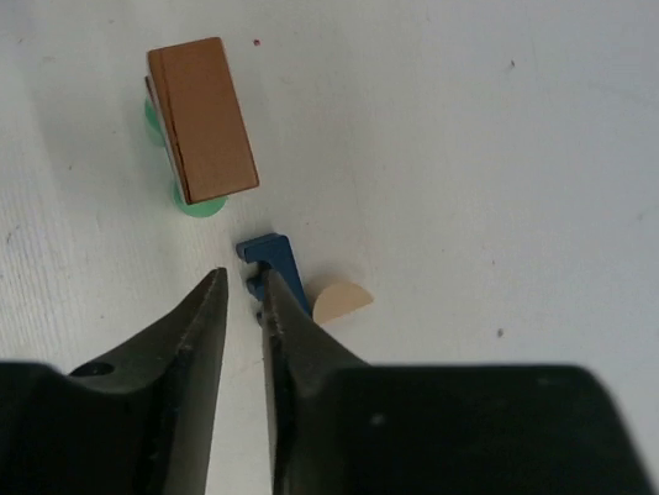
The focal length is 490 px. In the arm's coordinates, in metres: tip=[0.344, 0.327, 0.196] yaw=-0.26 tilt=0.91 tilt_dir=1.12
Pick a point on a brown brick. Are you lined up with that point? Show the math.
Brown brick: at (203, 121)
Where the gripper would land if lowered vertically: (190, 251)
Error right in the picture ≈ -0.009 m, after correcting for the viewing angle (in raw pixels, the point is right of the landing spot)
Error up in the picture ≈ 0.056 m
Picture right, in the arm's axes = (cos(yaw), sin(yaw)) = (cos(-0.26), sin(-0.26)) = (0.966, -0.257)
Picture up, in the arm's axes = (-sin(yaw), cos(yaw)) = (0.257, 0.966)
Move = error right × picture right + error up × picture up = -0.009 × (0.966, -0.257) + 0.056 × (0.257, 0.966) = (0.006, 0.056) m
Goal = tip + move = (0.344, 0.327) + (0.006, 0.056) = (0.350, 0.383) m
Distance to move = √(0.006² + 0.056²) = 0.056 m
Lined up (within 0.02 m)? 0.056 ≥ 0.02, so no
